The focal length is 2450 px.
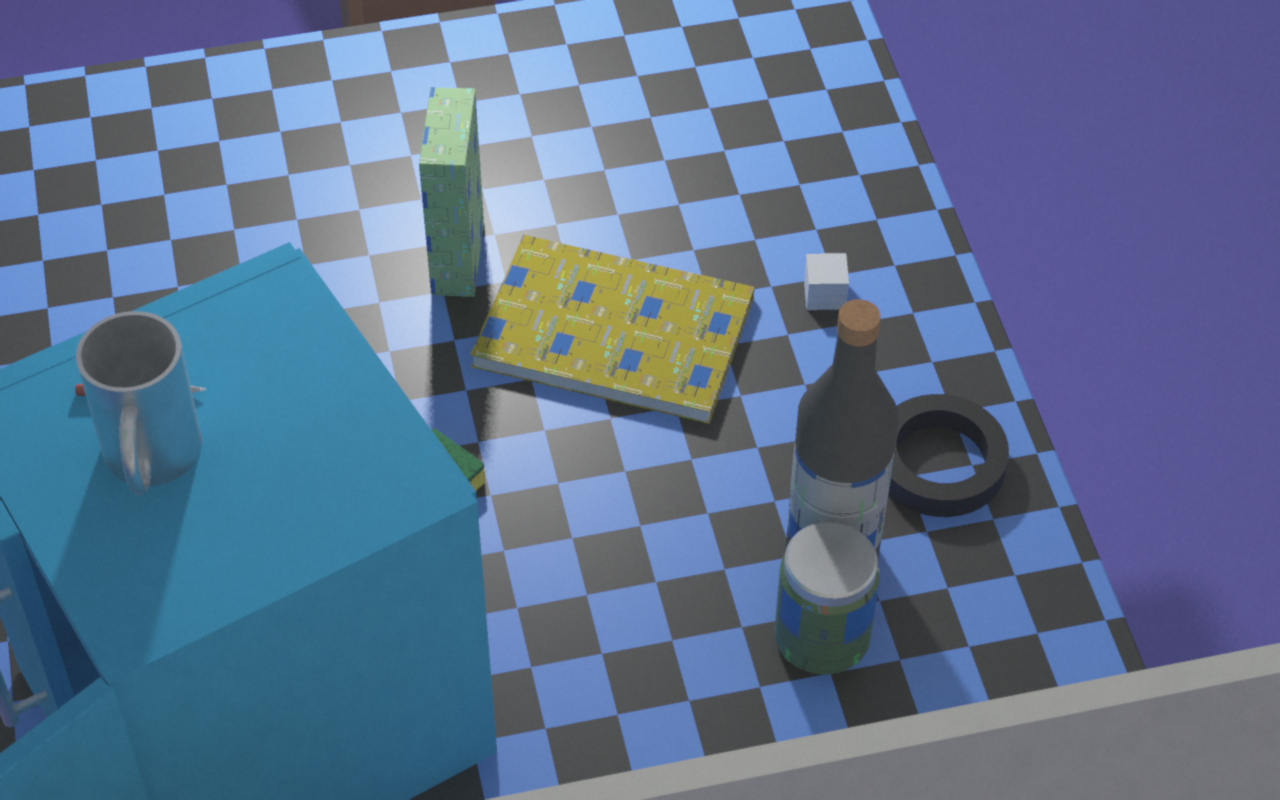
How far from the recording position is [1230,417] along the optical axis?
10.404ft

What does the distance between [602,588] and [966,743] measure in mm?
543

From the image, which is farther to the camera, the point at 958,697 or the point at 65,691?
the point at 958,697

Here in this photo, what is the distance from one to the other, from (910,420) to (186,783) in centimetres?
70.3

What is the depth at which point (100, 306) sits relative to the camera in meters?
2.15

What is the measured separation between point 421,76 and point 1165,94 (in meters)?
1.55

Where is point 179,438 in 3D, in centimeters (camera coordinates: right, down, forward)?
(-30.1, 2.5, 160.3)

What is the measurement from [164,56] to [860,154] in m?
0.67

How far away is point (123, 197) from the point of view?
2.23 metres

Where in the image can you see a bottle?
[845,435]

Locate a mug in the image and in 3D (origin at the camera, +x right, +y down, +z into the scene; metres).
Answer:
[145, 415], at (-0.316, 0.010, 1.566)

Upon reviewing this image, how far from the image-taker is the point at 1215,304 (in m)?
3.29

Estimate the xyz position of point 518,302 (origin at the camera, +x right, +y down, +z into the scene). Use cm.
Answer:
(-10.6, -8.5, 213.0)

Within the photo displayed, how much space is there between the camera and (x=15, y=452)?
1640 millimetres

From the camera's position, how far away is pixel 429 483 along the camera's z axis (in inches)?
64.01

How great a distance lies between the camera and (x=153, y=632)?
5.092ft

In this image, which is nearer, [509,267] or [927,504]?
[927,504]

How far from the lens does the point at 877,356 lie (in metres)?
2.12

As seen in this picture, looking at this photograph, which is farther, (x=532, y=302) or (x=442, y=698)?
(x=532, y=302)
